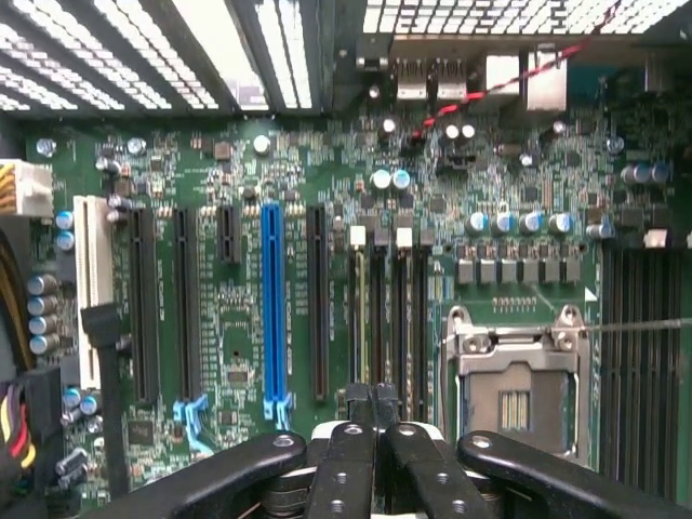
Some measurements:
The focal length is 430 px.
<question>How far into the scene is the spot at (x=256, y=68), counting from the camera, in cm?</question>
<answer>roughly 14.8 cm</answer>
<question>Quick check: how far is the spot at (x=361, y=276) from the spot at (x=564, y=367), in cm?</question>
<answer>roughly 10.9 cm</answer>
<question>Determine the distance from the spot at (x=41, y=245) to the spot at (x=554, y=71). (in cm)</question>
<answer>roughly 24.4 cm</answer>
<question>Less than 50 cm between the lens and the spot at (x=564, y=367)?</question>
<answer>yep</answer>
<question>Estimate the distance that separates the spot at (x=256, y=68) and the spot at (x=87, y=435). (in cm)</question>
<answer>roughly 18.9 cm</answer>
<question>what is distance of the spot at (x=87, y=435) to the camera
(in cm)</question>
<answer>roughly 20.6 cm</answer>
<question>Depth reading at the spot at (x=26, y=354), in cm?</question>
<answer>roughly 19.9 cm</answer>
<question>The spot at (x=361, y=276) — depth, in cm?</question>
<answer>roughly 20.2 cm</answer>
